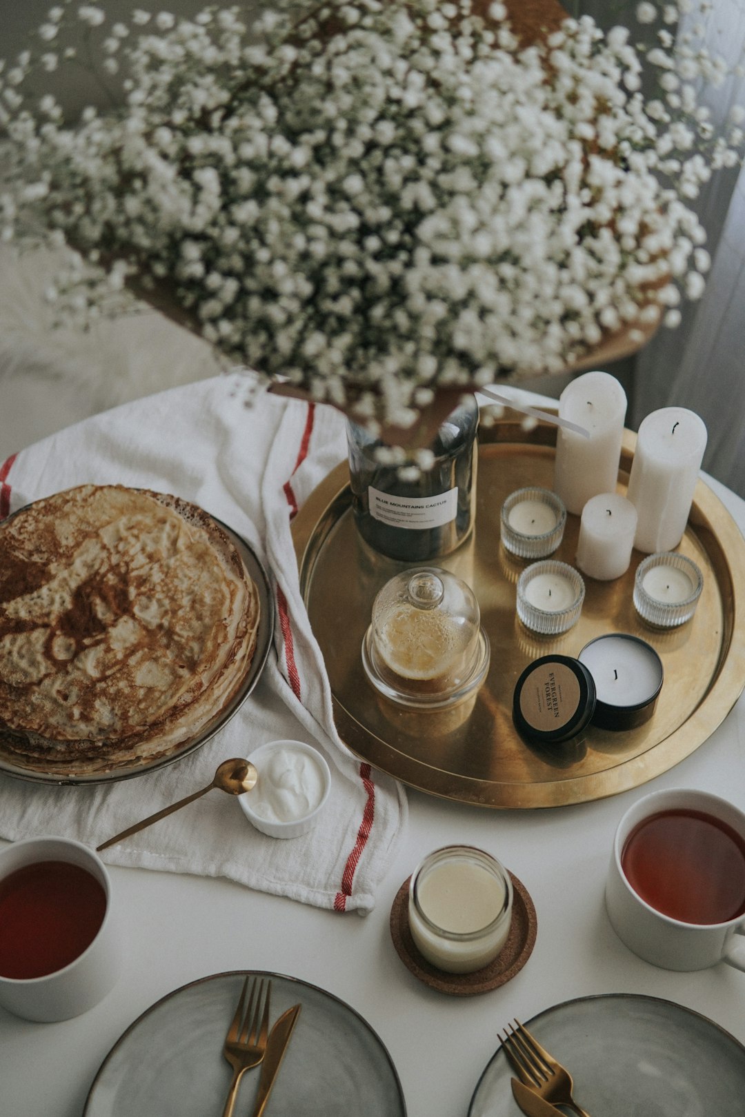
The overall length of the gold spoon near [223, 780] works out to 13.0 centimeters.
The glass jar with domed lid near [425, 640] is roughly 9.6 centimeters across.
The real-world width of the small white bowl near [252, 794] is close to 7.1 centimeters.
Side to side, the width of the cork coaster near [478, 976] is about 9.4 centimeters.
